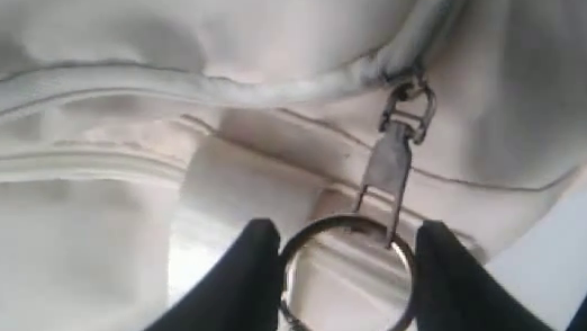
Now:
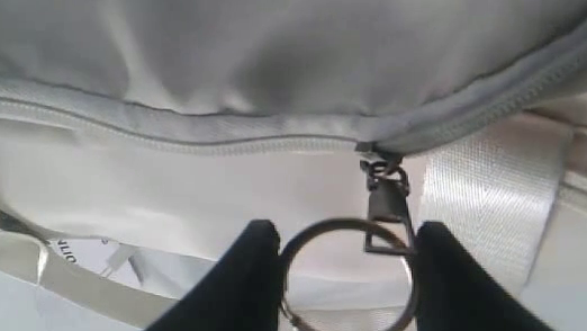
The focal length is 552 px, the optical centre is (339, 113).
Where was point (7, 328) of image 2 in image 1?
out of view
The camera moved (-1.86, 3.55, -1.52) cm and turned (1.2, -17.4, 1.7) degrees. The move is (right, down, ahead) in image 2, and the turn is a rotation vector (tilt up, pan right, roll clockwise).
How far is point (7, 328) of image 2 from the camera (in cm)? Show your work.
Same point in image 1: out of view, so can't triangulate
Depth by eye ≈ 33.9 cm
